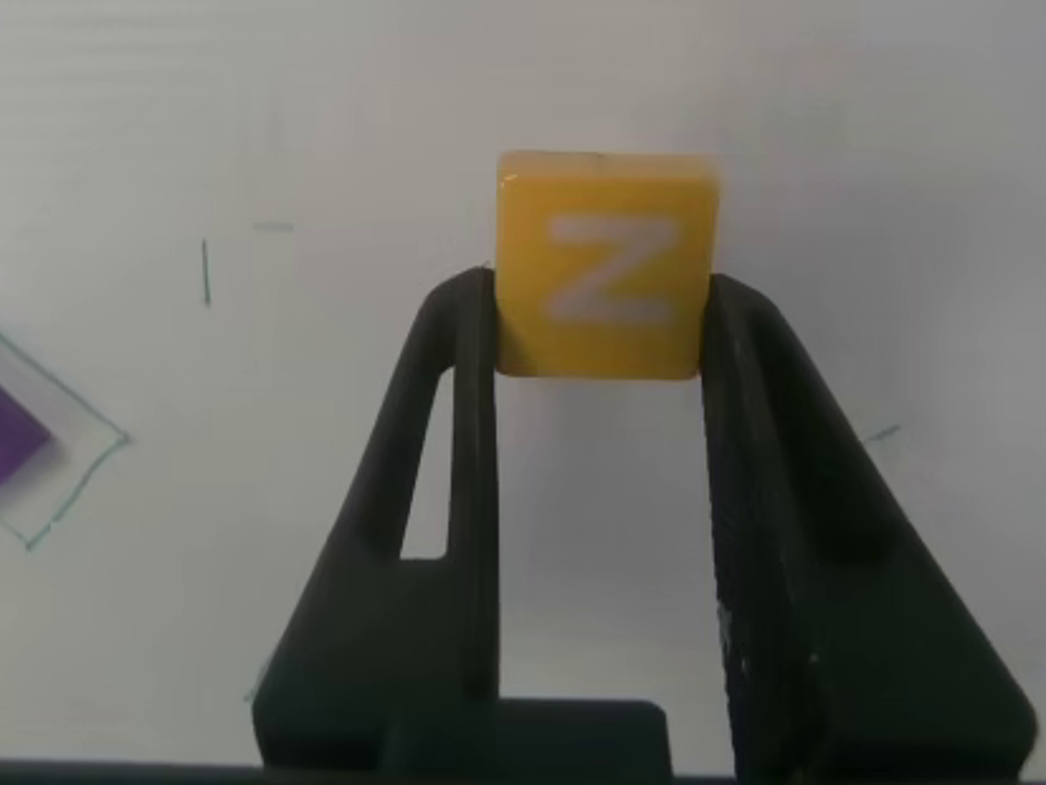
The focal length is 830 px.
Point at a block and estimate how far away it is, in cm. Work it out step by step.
Position in the image: (606, 216)
Edges: (603, 375), (609, 155)
Size in pixels = √((609 - 603)² + (375 - 155)²) = 220 px
True size ≈ 3.3 cm
Depth = focal length · true size / size in pixels = 830 · 3.3 / 220 = 12.4 cm
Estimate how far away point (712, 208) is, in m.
0.114
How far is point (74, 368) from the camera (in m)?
0.177
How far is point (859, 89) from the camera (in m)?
0.153
